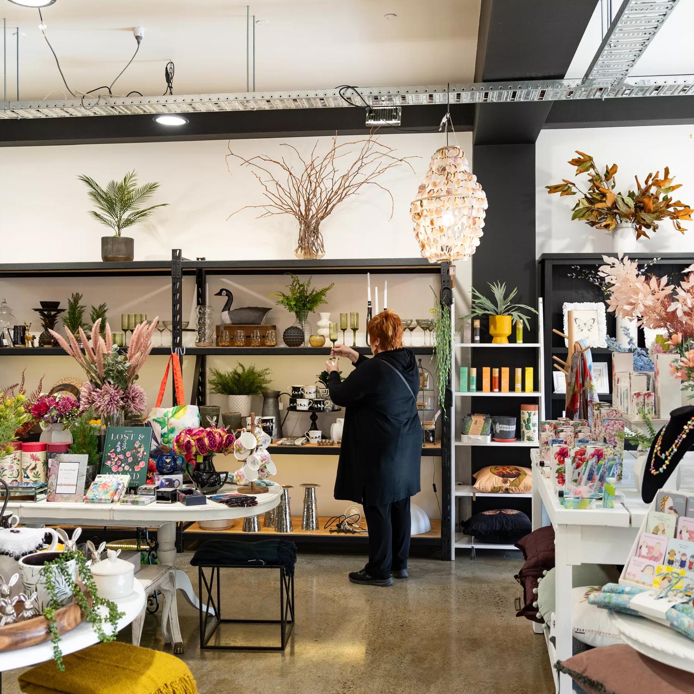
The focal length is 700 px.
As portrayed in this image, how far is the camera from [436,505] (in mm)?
5332

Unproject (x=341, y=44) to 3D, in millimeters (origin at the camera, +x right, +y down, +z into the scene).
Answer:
(-36, -1876, 4312)

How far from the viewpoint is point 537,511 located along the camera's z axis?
350 cm

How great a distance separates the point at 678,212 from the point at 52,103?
424 cm

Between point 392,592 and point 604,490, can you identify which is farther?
point 392,592

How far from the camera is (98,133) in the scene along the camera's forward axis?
17.9ft

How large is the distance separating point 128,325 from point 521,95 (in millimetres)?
3215

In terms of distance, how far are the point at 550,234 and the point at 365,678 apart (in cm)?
351

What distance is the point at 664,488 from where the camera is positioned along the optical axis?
2.19 meters

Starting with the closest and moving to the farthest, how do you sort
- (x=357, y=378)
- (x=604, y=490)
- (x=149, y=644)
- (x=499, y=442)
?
1. (x=604, y=490)
2. (x=149, y=644)
3. (x=357, y=378)
4. (x=499, y=442)

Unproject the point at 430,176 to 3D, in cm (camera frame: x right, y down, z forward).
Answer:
(41, -83, 340)

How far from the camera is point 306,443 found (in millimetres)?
5051

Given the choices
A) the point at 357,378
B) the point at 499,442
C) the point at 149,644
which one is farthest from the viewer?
the point at 499,442

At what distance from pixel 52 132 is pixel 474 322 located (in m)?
3.65

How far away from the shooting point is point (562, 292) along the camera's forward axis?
17.1ft

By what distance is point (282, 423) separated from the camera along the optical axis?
17.6 ft

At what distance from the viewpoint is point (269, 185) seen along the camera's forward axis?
5508 millimetres

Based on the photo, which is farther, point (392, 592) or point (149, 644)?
point (392, 592)

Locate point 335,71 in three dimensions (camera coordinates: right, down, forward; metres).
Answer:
(-0.08, -1.89, 4.78)

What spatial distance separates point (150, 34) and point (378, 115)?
1.45 metres

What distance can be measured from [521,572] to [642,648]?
4.33 feet

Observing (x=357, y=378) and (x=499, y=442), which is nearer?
(x=357, y=378)

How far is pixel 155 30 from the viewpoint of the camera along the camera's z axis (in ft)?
13.5
